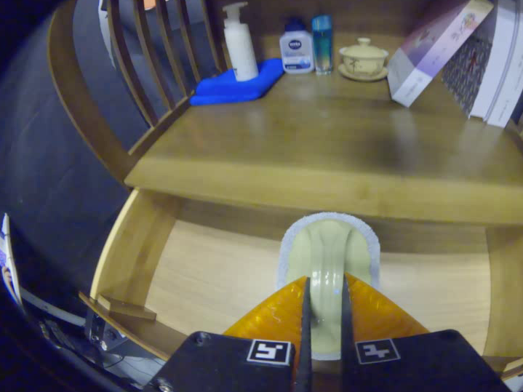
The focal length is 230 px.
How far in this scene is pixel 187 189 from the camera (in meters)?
0.25

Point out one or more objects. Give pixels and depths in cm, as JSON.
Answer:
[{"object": "lidded cup", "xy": [364, 58], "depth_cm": 27.2}, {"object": "countertop", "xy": [326, 153], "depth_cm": 23.0}]

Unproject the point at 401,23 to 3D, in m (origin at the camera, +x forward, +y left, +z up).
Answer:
(0.235, -0.209, 0.345)

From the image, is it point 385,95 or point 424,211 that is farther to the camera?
point 385,95

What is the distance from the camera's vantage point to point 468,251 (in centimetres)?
21.9

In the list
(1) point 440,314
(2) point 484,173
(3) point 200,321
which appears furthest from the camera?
(3) point 200,321

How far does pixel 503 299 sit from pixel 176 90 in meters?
0.61

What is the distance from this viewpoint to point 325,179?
8.26 inches

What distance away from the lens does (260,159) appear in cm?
24.9

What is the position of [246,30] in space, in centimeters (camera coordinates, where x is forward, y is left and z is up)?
(30.7, 5.4, 32.2)

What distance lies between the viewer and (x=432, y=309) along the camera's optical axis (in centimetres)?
19.6

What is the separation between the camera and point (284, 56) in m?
0.36

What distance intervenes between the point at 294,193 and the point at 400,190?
97 mm

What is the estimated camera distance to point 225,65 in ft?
1.44

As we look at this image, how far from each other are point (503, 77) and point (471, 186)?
19.1 cm

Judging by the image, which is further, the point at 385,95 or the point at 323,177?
the point at 385,95

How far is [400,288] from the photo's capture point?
22.8 centimetres

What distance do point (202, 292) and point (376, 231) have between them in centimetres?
25.8
